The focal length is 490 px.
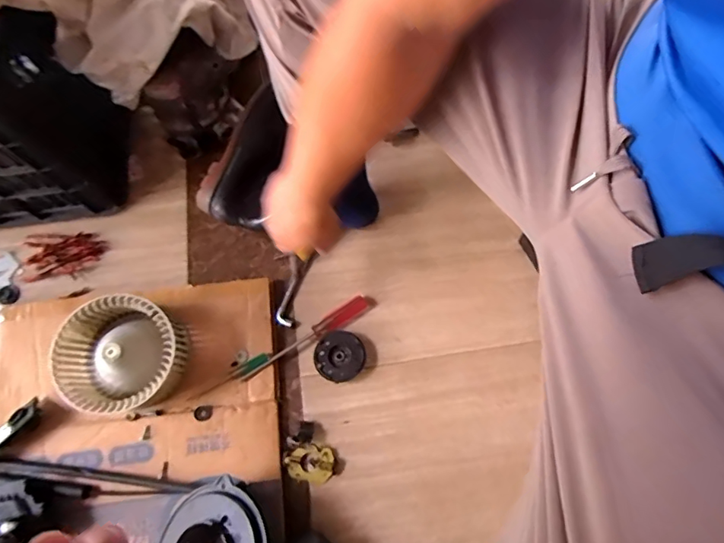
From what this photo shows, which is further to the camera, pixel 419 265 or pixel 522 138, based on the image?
pixel 419 265

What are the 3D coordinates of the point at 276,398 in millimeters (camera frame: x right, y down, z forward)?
(-114, 172, 683)

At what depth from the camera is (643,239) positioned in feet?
0.98

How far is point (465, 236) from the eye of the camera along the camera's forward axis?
758 mm

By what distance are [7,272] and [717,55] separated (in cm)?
88.6

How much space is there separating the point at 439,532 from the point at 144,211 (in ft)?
2.08

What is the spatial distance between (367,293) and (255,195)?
8.40 inches

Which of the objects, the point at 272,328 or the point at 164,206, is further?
the point at 164,206

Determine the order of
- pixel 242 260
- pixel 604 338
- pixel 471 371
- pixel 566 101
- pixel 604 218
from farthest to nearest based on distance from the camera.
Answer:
pixel 242 260 → pixel 471 371 → pixel 566 101 → pixel 604 218 → pixel 604 338

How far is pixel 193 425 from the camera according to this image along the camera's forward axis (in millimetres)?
671

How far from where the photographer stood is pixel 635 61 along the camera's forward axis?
0.33 metres

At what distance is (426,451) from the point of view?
2.171 feet

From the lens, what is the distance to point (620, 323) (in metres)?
0.29

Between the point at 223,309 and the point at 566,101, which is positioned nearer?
the point at 566,101

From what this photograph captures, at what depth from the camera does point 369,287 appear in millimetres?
738

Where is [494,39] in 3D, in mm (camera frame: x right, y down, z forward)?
(100, -173, 362)

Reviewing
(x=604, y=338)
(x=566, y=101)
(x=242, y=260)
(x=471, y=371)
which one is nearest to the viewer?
(x=604, y=338)

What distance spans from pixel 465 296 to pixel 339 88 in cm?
42.9

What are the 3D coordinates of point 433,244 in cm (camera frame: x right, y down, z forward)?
(11.3, -4.2, 75.7)

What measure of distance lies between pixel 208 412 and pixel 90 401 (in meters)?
0.14

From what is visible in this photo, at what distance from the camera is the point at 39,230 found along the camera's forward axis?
0.79 metres

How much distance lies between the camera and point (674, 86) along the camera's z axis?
0.951 ft

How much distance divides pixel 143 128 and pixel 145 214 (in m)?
0.15
